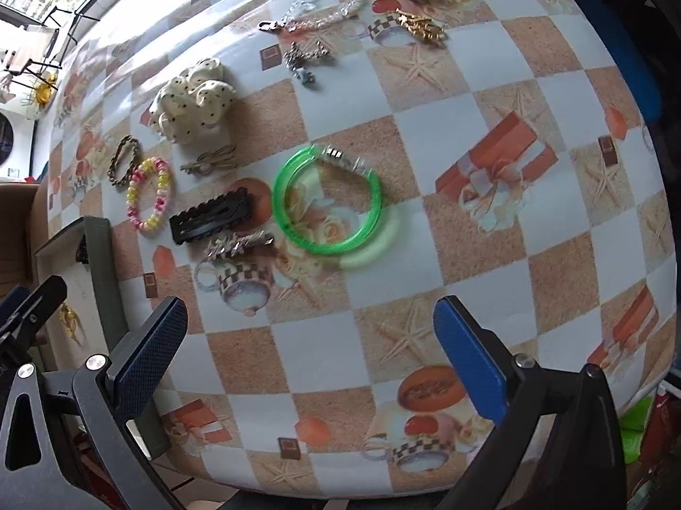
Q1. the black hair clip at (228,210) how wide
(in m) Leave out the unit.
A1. 0.028

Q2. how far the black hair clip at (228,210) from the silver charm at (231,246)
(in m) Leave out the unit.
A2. 0.030

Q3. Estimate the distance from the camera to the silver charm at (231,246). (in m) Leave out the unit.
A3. 0.224

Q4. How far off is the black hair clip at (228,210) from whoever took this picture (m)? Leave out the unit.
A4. 0.231

